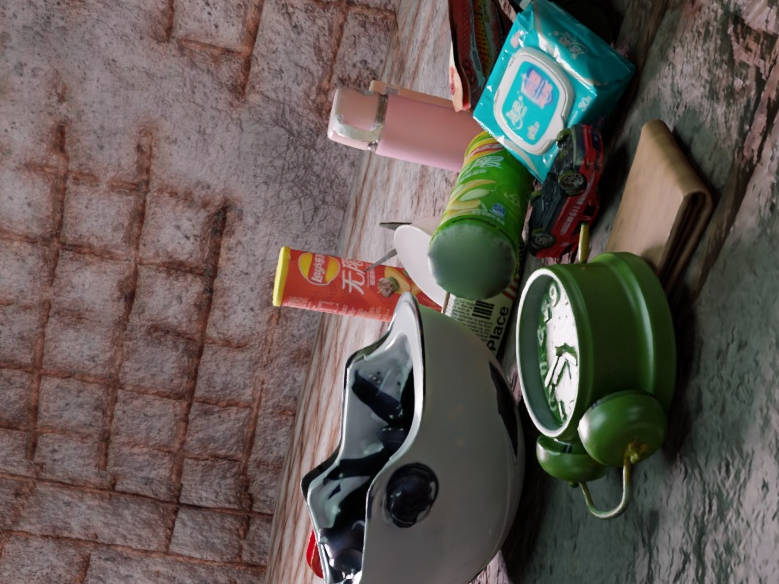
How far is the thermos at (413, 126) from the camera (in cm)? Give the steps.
Opposite edges: (332, 96), (477, 134)
Actual size across the line of sight ≈ 15.8 cm
Size in pixels = √((477 − 332)² + (134 − 96)²) = 150 px
Focal length ≈ 920 px
Depth = focal length × actual size ÷ size in pixels = 920 × 15.8 ÷ 150 = 96.9 cm
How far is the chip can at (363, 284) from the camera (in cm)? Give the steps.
Opposite edges: (273, 284), (439, 307)
Actual size across the line of sight ≈ 20.0 cm
Size in pixels = √((439 − 273)² + (307 − 284)²) = 168 px
Depth = focal length × actual size ÷ size in pixels = 920 × 20.0 ÷ 168 = 109.5 cm
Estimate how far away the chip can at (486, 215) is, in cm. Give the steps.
Opposite edges: (513, 156), (456, 297)
Actual size across the line of sight ≈ 13.0 cm
Size in pixels = √((513 − 456)² + (297 − 156)²) = 152 px
Depth = focal length × actual size ÷ size in pixels = 920 × 13.0 ÷ 152 = 78.7 cm
